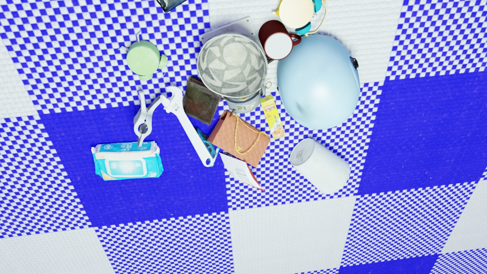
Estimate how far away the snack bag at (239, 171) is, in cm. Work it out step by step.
Opposite edges: (219, 153), (263, 191)
True size ≈ 18.8 cm
Size in the image = √((263 − 219)² + (191 − 153)²) = 58 px
Focal length ≈ 350 px
Distance from the camera = focal length × true size ÷ size in the image = 350 × 18.8 ÷ 58 = 113.4 cm
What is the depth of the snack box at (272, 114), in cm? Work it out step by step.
Opposite edges: (265, 96), (279, 138)
True size ≈ 13.5 cm
Size in the image = √((279 − 265)² + (138 − 96)²) = 44 px
Distance from the camera = focal length × true size ÷ size in the image = 350 × 13.5 ÷ 44 = 107.4 cm
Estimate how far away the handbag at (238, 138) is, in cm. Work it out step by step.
Opposite edges: (215, 125), (264, 152)
True size ≈ 17.1 cm
Size in the image = √((264 − 215)² + (152 − 125)²) = 56 px
Distance from the camera = focal length × true size ÷ size in the image = 350 × 17.1 ÷ 56 = 106.9 cm
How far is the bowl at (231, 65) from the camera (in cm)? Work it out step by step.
Opposite edges: (196, 65), (267, 65)
True size ≈ 17.9 cm
Size in the image = 267 − 196 = 71 px
Distance from the camera = focal length × true size ÷ size in the image = 350 × 17.9 ÷ 71 = 88.2 cm
